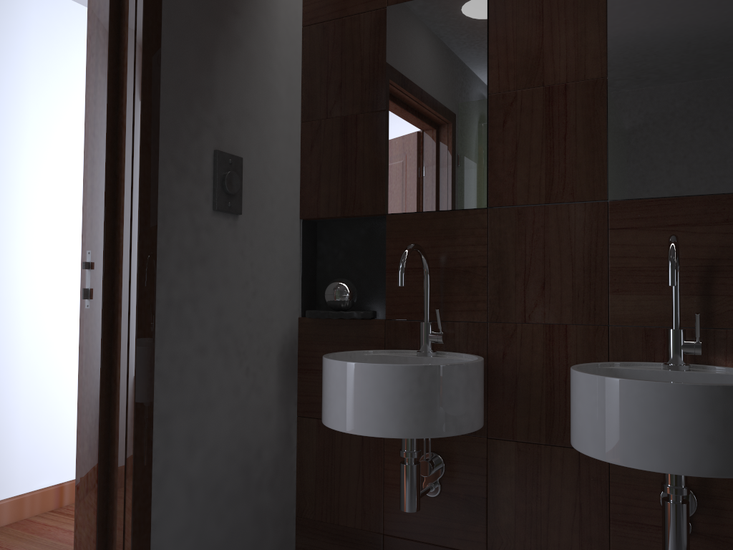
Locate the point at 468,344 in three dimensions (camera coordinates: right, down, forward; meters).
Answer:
(0.29, 0.19, 1.78)

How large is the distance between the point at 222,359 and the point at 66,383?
69.1 inches

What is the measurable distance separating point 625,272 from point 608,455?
0.54 meters

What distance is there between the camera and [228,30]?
1.76 meters

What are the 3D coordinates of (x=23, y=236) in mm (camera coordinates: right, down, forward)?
(-1568, -175, 2900)

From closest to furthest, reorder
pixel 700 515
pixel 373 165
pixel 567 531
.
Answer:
pixel 700 515, pixel 567 531, pixel 373 165

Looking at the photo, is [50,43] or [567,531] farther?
[50,43]

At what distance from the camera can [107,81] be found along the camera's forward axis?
150 centimetres

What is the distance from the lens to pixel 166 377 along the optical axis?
1.55 metres

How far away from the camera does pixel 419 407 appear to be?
144 cm

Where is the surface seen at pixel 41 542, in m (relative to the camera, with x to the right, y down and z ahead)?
(-1.33, 1.10, 2.60)

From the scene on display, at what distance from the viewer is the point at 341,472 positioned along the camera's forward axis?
1957mm

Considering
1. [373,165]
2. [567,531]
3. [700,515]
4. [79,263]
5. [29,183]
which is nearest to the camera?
[700,515]

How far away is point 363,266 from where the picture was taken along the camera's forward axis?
6.82 ft

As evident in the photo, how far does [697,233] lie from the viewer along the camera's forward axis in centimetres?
152

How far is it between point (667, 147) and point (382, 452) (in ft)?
3.74

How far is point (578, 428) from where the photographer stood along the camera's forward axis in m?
1.33

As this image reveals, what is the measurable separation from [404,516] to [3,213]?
2.21 metres

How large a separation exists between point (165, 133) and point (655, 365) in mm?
1317

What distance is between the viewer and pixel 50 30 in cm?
303

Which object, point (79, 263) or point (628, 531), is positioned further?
point (79, 263)

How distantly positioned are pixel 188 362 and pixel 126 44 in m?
0.79

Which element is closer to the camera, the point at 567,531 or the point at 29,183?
the point at 567,531
